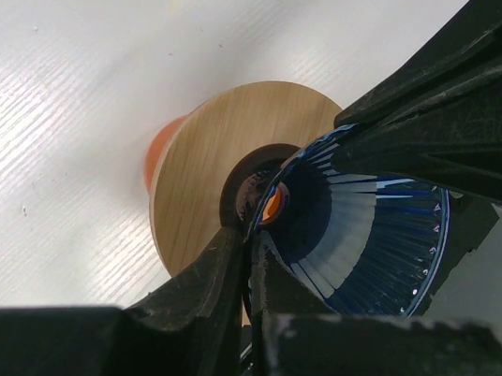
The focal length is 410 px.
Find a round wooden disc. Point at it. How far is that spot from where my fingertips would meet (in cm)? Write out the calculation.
Where the fingertips would meet: pixel (248, 236), depth ≈ 14.9 cm
Round wooden disc: pixel (206, 159), depth ≈ 18.1 cm
Ahead = object depth − fingertip depth = 18.1 − 14.9 = 3.2 cm
Right of the fingertips ≈ -2.0 cm
Down from the fingertips ≈ -3.1 cm
Straight-line distance = √(ahead² + right² + down²) = √(3.2² + (-2.0)² + (-3.1)²) = 4.9 cm
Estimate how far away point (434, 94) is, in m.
0.118
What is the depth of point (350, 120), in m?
0.149
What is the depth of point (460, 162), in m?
0.122
